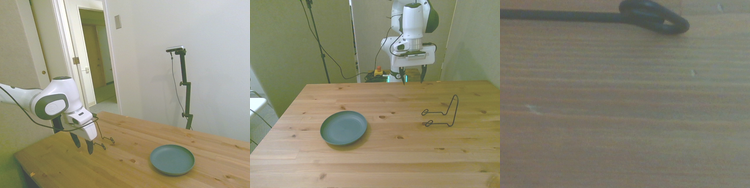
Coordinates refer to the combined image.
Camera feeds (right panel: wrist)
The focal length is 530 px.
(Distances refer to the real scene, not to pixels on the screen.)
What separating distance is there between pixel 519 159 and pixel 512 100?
0.095 ft

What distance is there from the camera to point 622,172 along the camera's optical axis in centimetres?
24.6

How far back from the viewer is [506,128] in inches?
10.17

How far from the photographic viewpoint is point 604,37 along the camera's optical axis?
26.3 cm

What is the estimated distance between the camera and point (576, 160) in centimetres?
25.0

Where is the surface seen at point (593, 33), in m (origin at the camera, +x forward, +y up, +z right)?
(0.264, 0.029, -0.015)

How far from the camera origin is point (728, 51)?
0.25 m

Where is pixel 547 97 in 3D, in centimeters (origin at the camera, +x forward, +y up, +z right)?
(26.0, -0.2, -3.7)

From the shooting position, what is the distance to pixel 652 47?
0.850 ft

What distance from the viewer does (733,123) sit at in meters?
0.24

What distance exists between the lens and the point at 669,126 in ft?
0.82

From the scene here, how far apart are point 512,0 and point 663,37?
0.08m

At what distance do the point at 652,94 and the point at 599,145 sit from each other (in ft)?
0.12

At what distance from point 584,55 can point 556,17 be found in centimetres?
2.4

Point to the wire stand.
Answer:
(560,16)
